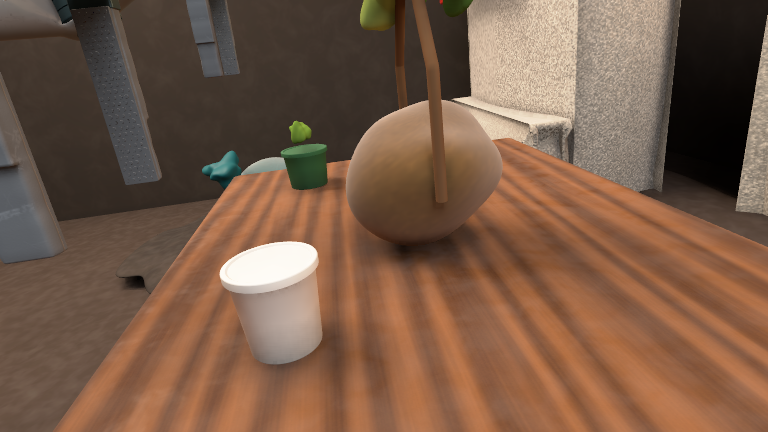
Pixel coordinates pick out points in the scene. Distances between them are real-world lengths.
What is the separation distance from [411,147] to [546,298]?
23.1 centimetres

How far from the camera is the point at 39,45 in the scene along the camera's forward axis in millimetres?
2505

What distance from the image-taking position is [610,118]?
1593 mm

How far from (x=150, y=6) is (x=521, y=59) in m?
2.057

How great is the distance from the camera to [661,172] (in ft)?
5.548

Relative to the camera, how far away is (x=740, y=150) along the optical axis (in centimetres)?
227.9

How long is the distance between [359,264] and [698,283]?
399 millimetres

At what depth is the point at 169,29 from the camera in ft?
8.412

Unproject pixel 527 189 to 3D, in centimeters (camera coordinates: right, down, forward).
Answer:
(26.8, -5.0, 84.8)

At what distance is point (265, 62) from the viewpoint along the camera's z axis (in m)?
2.687

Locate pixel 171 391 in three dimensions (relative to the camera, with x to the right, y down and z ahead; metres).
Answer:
(-0.198, 0.163, 0.421)

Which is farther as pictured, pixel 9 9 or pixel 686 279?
pixel 9 9

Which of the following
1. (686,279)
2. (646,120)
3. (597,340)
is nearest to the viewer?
(597,340)

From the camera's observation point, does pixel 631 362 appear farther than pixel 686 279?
No

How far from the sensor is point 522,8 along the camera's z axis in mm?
1683

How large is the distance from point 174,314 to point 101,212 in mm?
2751

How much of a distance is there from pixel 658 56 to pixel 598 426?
1.609m

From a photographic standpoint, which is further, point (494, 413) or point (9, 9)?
point (9, 9)

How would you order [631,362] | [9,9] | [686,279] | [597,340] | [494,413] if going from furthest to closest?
[9,9] → [686,279] → [597,340] → [631,362] → [494,413]

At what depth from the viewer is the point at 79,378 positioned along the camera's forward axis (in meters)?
1.287

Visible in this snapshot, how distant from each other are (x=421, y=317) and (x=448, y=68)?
102.08 inches

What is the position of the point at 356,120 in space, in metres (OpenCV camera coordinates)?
(-0.174, -0.605, 2.869)

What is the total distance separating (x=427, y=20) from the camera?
49.1 cm
